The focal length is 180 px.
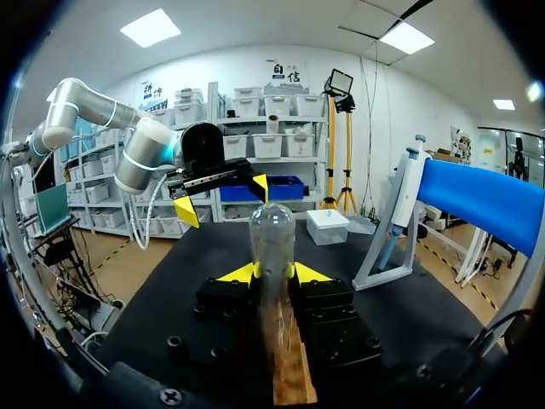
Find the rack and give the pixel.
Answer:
(292,378)

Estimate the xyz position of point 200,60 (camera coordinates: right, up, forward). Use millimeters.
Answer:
(-1068, 1976, 1796)

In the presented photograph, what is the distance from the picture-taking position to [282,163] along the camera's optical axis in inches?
90.05

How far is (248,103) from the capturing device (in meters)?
1.655

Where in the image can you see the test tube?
(271, 242)

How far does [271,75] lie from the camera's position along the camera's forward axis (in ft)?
6.408

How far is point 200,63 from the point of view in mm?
1813

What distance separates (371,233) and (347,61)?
2.677 meters

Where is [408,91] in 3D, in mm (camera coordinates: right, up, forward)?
(2280, 1867, 2031)

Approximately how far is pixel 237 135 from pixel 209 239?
1362 mm

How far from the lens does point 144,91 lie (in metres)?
1.831

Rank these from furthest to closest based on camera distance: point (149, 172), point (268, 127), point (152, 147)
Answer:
point (268, 127) → point (149, 172) → point (152, 147)

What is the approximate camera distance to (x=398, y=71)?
1929mm

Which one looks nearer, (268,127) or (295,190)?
(268,127)

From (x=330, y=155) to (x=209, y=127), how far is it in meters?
1.574

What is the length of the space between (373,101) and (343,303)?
113.39 inches

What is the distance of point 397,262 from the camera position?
14.57 inches

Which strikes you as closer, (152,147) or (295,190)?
(152,147)

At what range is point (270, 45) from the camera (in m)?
1.812
